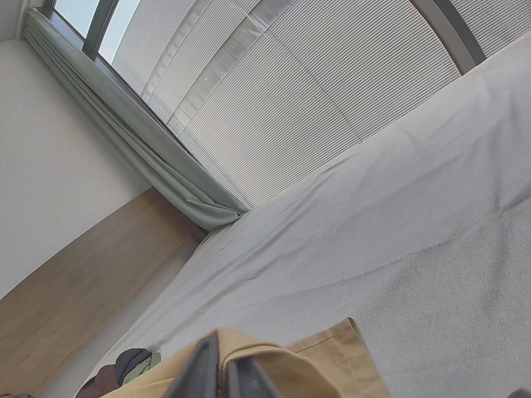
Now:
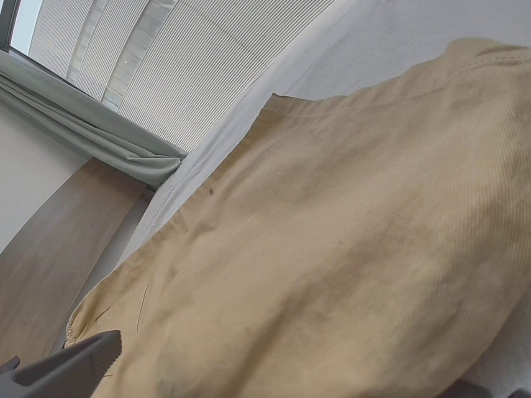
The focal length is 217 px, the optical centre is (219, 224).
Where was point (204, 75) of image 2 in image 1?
[281, 140]
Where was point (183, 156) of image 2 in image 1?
[241, 212]
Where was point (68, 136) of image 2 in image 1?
[136, 162]
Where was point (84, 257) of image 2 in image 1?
[123, 285]
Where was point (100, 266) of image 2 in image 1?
[135, 297]
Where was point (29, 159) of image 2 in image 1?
[95, 173]
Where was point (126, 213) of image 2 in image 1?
[173, 250]
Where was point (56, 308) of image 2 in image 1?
[85, 326]
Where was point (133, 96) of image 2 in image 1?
[207, 140]
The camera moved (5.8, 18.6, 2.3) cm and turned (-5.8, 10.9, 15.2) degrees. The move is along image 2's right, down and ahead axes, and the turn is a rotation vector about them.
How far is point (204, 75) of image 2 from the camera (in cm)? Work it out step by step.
In image 1: (281, 140)
Lens distortion: too large to triangulate
Estimated depth ≈ 92.6 cm
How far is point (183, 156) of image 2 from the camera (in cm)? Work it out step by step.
In image 1: (241, 212)
Lens distortion: small
Corrected for the turn = (241, 212) rotated by (5.8, -10.9, -15.2) degrees = (193, 190)
Disparity in y = 190 − 156 = 34 px
Pixels from centre = 190 − 224 = -34 px
Depth = (focal length × move down − pixels from centre × move ahead) / disparity = (217 × 18.6 − (-34) × 2.3) / 34 = (4036.2 − (-78.2)) / 34 = 4114.4 / 34 = 121.0 cm
